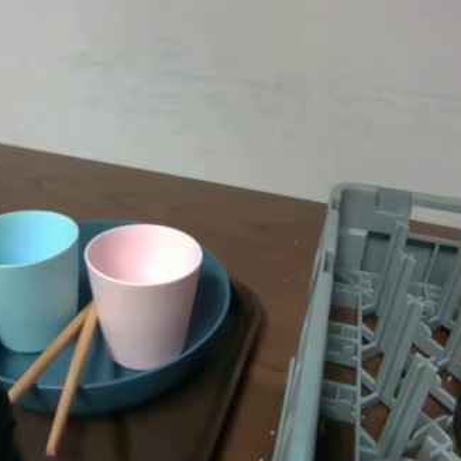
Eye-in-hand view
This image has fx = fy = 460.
Input: The dark-blue dish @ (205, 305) is to the right of the end effector, true? Return JSON.
Output: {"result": false}
Input: Whether the light-blue cup @ (19, 275) is to the gripper's right. Return JSON.
Output: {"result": false}
Input: How far are the pincers' tips from the pink cup @ (141, 293), in centimetres? Return JSON.
Output: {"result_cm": 17.9}
Input: What forward distance along the tool axis separates the fingertips from the dark-blue dish, in centimetres? Return JSON.
Output: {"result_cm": 23.9}
Input: How much reach is still needed along the approach axis to get level with the light-blue cup @ (19, 275), in centimetres? Return JSON.
Output: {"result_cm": 17.3}
